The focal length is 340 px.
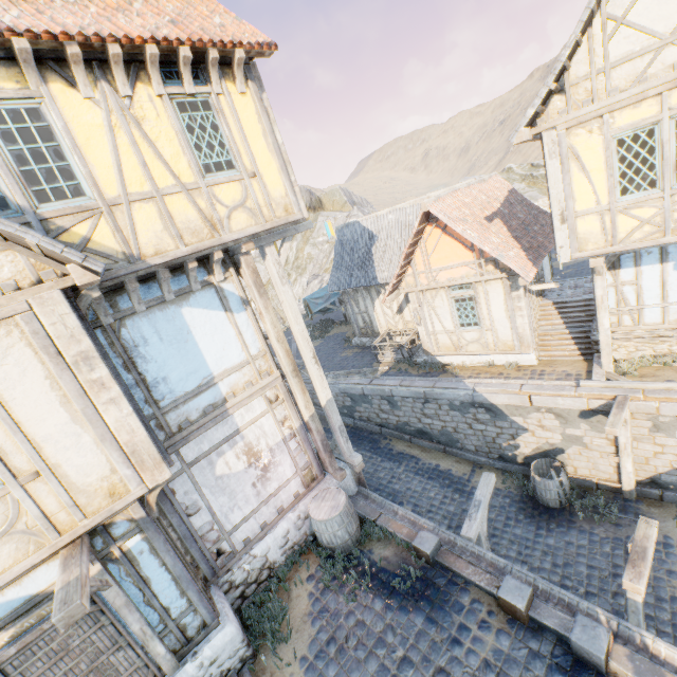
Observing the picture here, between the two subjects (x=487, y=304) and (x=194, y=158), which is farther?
(x=487, y=304)

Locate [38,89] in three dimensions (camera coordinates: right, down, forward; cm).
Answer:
(-396, -329, 447)

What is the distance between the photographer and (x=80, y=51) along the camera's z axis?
4.50 meters

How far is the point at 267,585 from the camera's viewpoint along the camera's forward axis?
732 centimetres

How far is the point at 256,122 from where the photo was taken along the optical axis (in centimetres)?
652

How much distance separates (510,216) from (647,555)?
11689mm

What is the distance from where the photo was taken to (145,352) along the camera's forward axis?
591 centimetres

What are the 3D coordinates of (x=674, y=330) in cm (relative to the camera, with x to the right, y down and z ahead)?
(916, -22, 923)

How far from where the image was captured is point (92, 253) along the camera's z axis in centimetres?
490

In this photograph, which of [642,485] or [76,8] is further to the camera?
[642,485]

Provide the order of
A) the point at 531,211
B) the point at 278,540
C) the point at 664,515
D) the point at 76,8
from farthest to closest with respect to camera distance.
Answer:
the point at 531,211 → the point at 664,515 → the point at 278,540 → the point at 76,8

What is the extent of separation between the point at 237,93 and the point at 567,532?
13440mm

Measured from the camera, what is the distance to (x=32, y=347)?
4.13 m

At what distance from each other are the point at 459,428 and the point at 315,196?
38.8 m

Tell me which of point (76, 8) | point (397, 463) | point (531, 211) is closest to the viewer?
point (76, 8)

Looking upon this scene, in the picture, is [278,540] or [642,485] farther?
[642,485]

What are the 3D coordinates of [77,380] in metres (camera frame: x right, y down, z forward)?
(-3.38, 0.54, 4.38)

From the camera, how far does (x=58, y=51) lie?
457 cm

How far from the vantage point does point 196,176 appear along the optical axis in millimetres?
5824

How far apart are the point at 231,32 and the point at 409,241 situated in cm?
714

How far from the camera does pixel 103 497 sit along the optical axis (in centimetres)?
466

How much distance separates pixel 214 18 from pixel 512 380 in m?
12.0

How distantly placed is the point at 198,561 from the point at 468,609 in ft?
16.4
